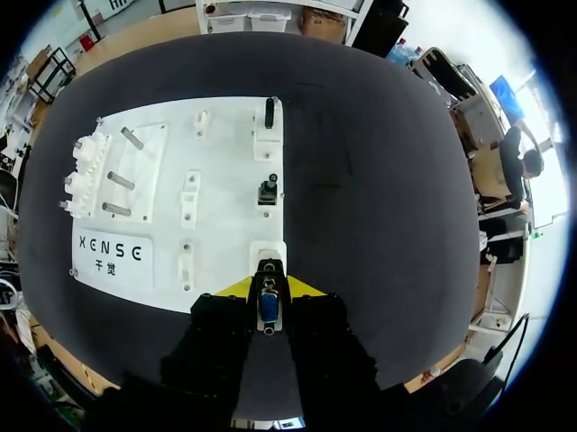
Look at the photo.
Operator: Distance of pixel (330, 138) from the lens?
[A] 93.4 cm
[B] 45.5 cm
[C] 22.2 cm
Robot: C
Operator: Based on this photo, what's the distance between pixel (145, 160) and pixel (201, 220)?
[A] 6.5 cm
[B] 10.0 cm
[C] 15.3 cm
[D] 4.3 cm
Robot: B
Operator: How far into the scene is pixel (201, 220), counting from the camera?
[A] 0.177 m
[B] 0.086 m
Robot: A
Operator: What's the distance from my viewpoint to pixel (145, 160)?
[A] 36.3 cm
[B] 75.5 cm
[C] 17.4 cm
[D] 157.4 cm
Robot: C
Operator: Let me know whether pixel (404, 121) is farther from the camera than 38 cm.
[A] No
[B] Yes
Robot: A
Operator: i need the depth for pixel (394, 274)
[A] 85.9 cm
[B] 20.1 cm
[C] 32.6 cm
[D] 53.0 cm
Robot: B
